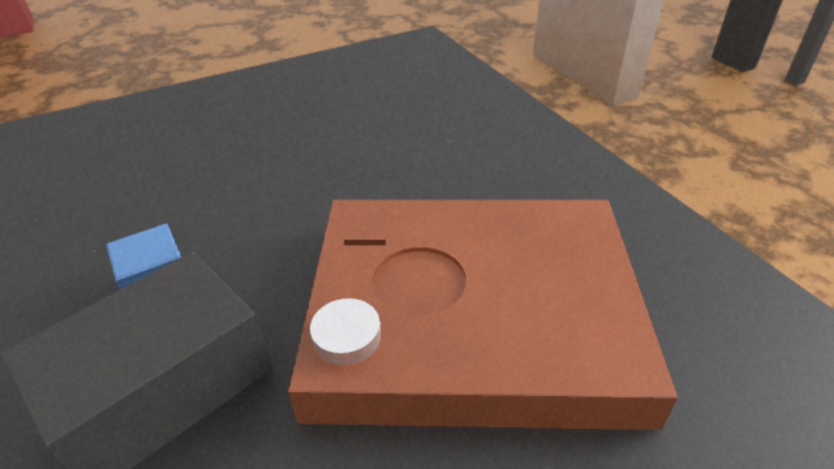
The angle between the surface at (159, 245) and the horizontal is 0 deg.
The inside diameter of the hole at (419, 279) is 5.3 centimeters.
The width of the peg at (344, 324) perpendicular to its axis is 3.4 centimeters.
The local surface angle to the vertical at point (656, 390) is 88 deg.
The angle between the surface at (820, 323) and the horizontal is 0 deg.
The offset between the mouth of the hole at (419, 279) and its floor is 0.3 centimeters.
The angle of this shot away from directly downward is 48 deg.
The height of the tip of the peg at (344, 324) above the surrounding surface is 1.0 centimeters.
